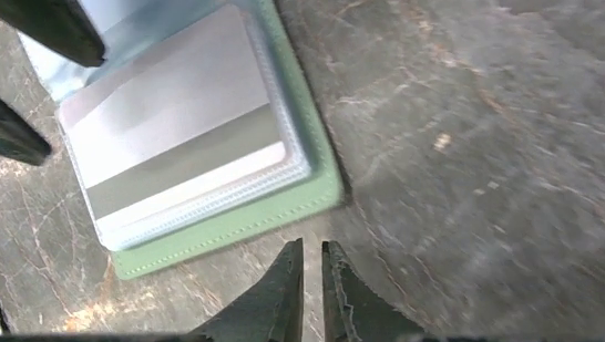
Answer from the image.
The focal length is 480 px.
Estimate the distance from the camera to point [338, 236].
(A) 4.1 cm (B) 16.6 cm (C) 8.3 cm (D) 33.3 cm

B

How far from the camera would you say point [245, 251] is?
(A) 37.6 cm (B) 18.0 cm

B

I need to know which is nearer the camera, point [100, 194] or point [98, 45].
(A) point [100, 194] (B) point [98, 45]

B

Point [24, 272] closer than point [462, 323]?
(A) Yes (B) No

B

How far away does point [23, 304] sit from the point where this was shot?
(A) 22.9 cm (B) 48.4 cm

A

